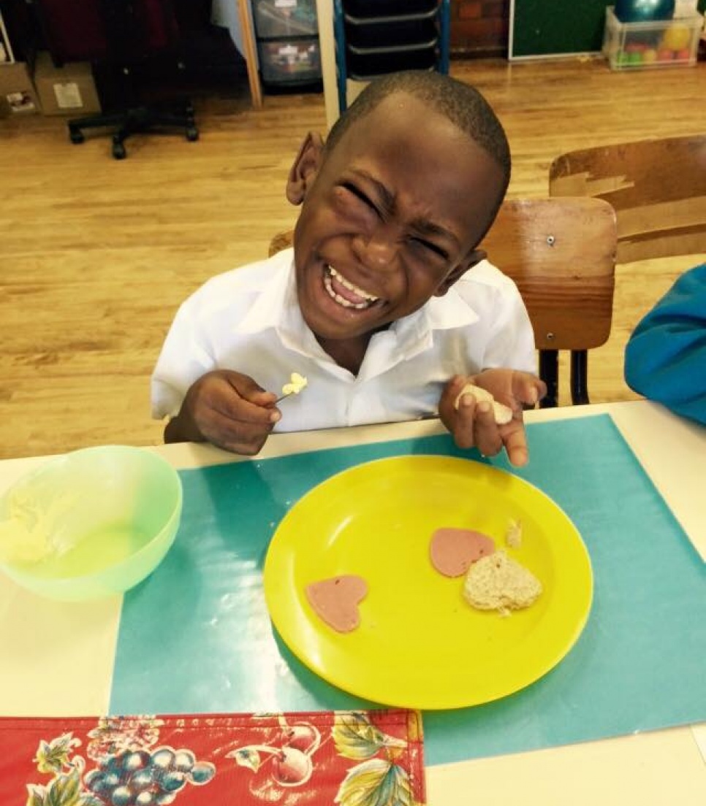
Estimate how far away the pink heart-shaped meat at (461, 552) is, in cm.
77.9
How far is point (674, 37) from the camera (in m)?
4.008
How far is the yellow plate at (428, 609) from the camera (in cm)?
74.2
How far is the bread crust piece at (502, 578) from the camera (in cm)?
72.8
